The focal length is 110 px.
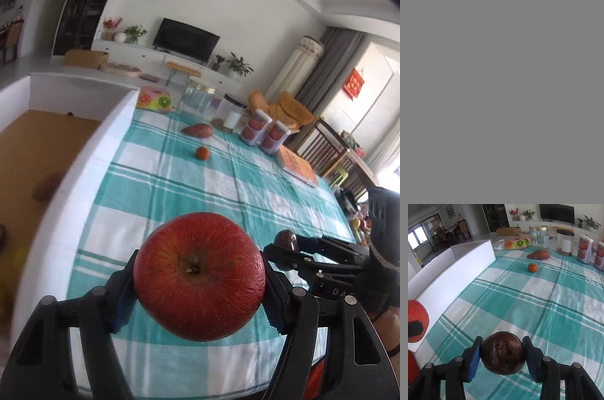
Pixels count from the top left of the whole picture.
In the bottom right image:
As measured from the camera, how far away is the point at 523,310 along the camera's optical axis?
0.24 metres

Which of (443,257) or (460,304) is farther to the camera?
(443,257)

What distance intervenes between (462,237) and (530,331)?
462.7 cm

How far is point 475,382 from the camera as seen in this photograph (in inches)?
6.00

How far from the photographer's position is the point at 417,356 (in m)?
0.20

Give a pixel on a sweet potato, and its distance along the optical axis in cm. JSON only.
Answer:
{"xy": [539, 255], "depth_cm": 36.8}

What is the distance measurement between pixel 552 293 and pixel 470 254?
0.28 meters

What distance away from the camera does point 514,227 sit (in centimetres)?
228.3

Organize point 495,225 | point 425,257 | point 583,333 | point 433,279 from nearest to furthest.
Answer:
point 583,333
point 433,279
point 495,225
point 425,257

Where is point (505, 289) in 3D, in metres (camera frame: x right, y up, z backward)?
(-0.003, 0.035, -0.304)

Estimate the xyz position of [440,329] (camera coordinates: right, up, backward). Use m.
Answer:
(-0.189, -0.074, -0.253)

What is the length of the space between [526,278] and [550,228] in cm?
255.7

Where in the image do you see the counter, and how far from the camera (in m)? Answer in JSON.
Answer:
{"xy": [560, 314], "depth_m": 0.219}

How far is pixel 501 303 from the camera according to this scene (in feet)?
0.89

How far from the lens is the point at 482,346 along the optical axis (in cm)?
9.8

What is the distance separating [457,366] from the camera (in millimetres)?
61

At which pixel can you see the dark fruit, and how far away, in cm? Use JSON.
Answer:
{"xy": [503, 353], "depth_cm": 8.7}

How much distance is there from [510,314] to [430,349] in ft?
0.80

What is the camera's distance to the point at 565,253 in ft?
1.27

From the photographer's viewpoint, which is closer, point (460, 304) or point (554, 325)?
point (554, 325)
